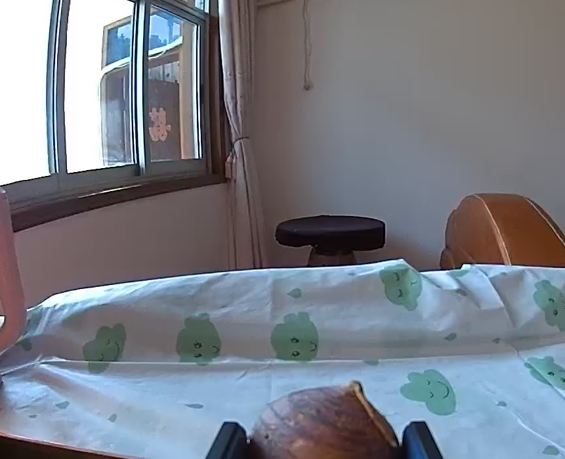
Query: What's the camera depth reading for the surface at (508, 195)?
1) 2.36 meters 2) 1.43 meters
Result: 2
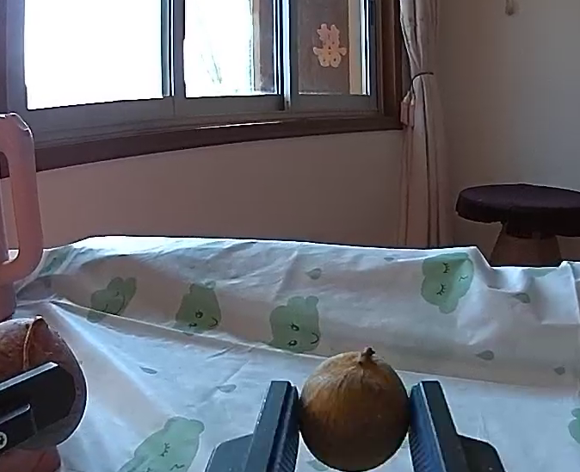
Query: What's the camera depth reading for the surface at (455, 31)?
1) 2.43 meters 2) 1.53 meters 3) 3.87 meters
Result: 1
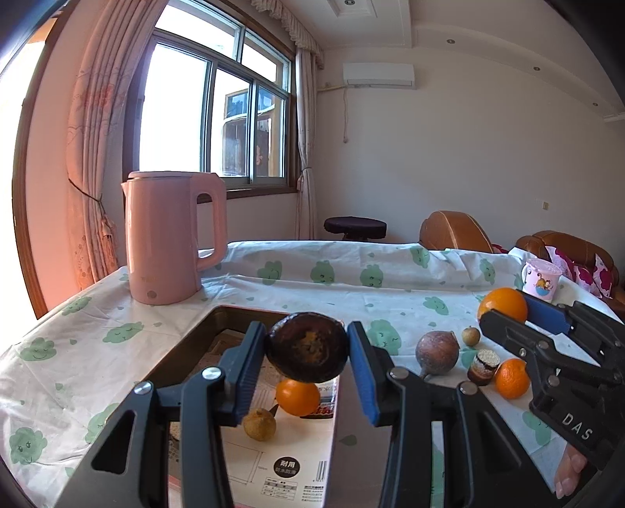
Query: What's the camera depth reading for the surface at (266, 148)?
1) 1.97 meters 2) 0.62 meters 3) 1.11 meters 4) 3.50 meters
Result: 1
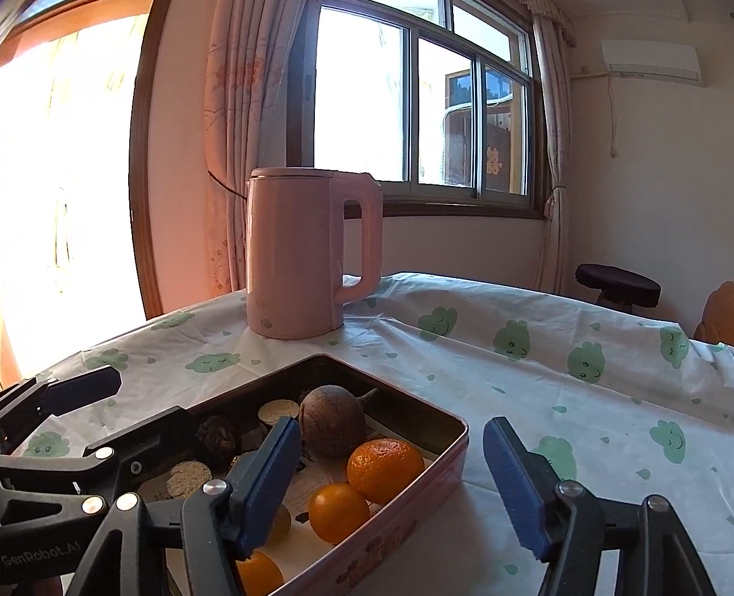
Query: What's the camera depth reading for the surface at (299, 103)?
1) 1.81 meters 2) 1.02 meters
Result: 2
